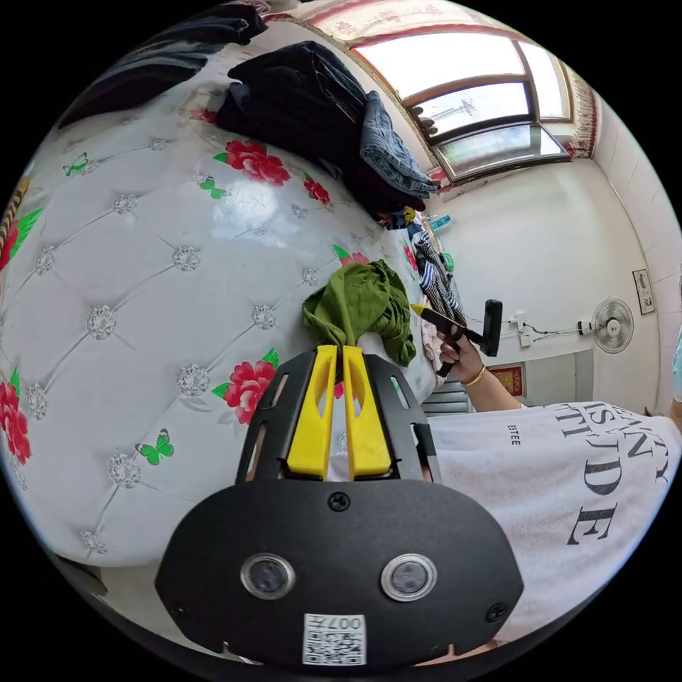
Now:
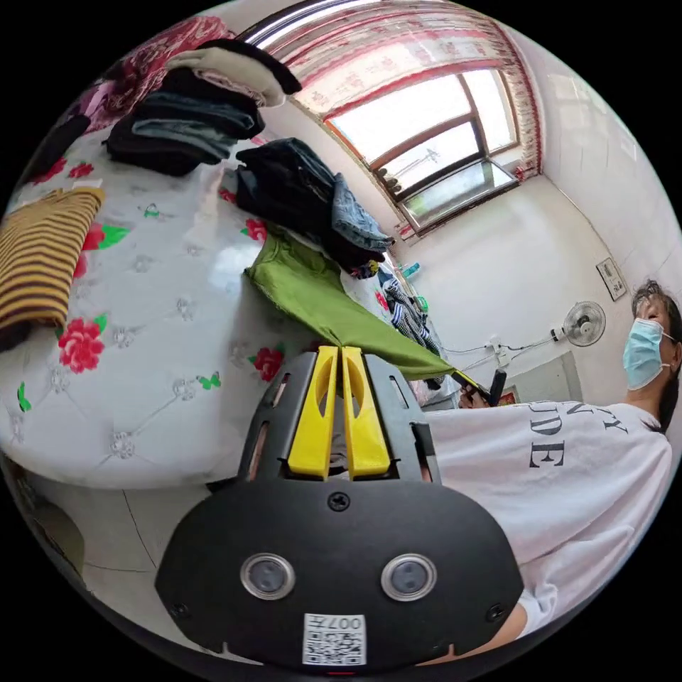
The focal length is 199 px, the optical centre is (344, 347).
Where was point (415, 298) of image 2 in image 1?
[442, 255]
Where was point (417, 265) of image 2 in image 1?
[447, 218]
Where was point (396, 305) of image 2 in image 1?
[427, 264]
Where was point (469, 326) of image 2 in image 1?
[495, 296]
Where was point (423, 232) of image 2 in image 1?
[459, 183]
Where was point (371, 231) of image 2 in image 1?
[413, 168]
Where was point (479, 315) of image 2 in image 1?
[508, 286]
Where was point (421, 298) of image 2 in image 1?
[448, 255]
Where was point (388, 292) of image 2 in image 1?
[419, 247]
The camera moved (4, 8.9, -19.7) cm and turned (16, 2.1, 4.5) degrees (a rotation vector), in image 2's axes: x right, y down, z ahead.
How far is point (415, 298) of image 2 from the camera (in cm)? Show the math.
In image 1: (442, 255)
Lens distortion: too large to triangulate
Estimated depth ≈ 228.8 cm
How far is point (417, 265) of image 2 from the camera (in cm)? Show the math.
In image 1: (447, 218)
Lens distortion: too large to triangulate
Estimated depth ≈ 234.4 cm
